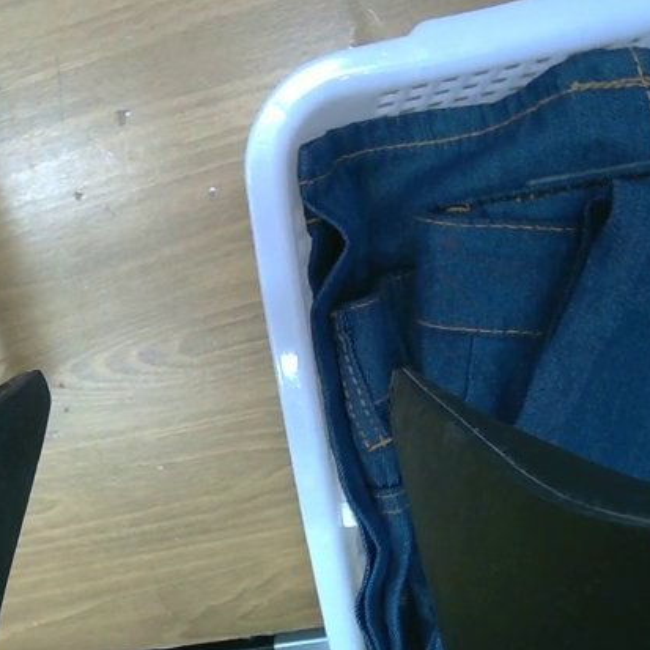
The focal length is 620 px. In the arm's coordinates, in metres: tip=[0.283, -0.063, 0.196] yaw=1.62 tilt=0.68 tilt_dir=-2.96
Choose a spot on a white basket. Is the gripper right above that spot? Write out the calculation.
White basket: pixel (472, 57)
Spot straight below the gripper: (267, 272)
Error right in the picture ≈ 0.074 m
Error up in the picture ≈ 0.086 m
Picture right, in the arm's axes = (cos(yaw), sin(yaw)) = (cos(1.62), sin(1.62)) = (-0.049, 0.999)
Picture up, in the arm's axes = (-sin(yaw), cos(yaw)) = (-0.999, -0.049)
Move = error right * picture right + error up * picture up = 0.074 * (-0.049, 0.999) + 0.086 * (-0.999, -0.049) = (-0.090, 0.070) m
New position = tip + move = (0.283, -0.063) + (-0.090, 0.070) = (0.193, 0.007) m
Distance to move = sqrt((-0.090)^2 + 0.070^2) = 0.114 m
Lined up (within 0.02 m)? 0.114 >= 0.02, so no
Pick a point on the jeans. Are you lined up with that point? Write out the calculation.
Jeans: pixel (605, 110)
Spot straight below the gripper: (267, 272)
Error right in the picture ≈ 0.119 m
Error up in the picture ≈ 0.069 m
Picture right, in the arm's axes = (cos(yaw), sin(yaw)) = (cos(1.62), sin(1.62)) = (-0.049, 0.999)
Picture up, in the arm's axes = (-sin(yaw), cos(yaw)) = (-0.999, -0.049)
Move = error right * picture right + error up * picture up = 0.119 * (-0.049, 0.999) + 0.069 * (-0.999, -0.049) = (-0.075, 0.116) m
New position = tip + move = (0.283, -0.063) + (-0.075, 0.116) = (0.208, 0.053) m
Distance to move = sqrt((-0.075)^2 + 0.116^2) = 0.138 m
Lined up (within 0.02 m)? 0.138 >= 0.02, so no
